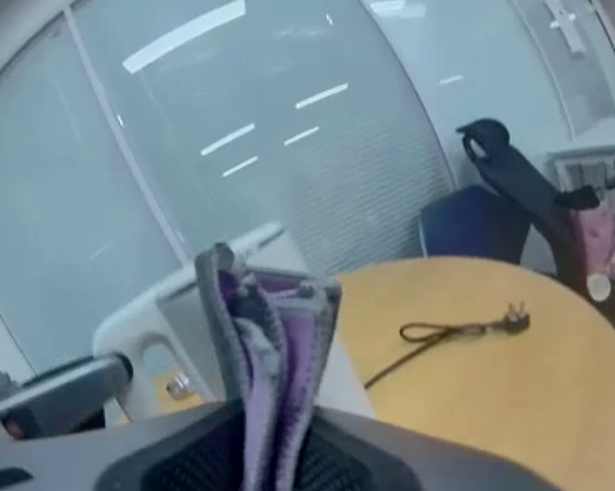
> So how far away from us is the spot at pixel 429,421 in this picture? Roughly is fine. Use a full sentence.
The spot at pixel 429,421 has a depth from the camera of 24 cm.
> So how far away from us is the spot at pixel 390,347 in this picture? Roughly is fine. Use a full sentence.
The spot at pixel 390,347 has a depth from the camera of 41 cm.
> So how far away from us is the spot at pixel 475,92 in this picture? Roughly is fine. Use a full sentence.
The spot at pixel 475,92 has a depth from the camera of 100 cm.
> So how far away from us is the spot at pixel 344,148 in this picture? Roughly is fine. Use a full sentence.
The spot at pixel 344,148 has a depth from the camera of 91 cm.
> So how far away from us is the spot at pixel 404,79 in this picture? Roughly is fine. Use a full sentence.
The spot at pixel 404,79 has a depth from the camera of 93 cm.
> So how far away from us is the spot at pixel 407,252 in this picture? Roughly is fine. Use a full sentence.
The spot at pixel 407,252 has a depth from the camera of 99 cm.
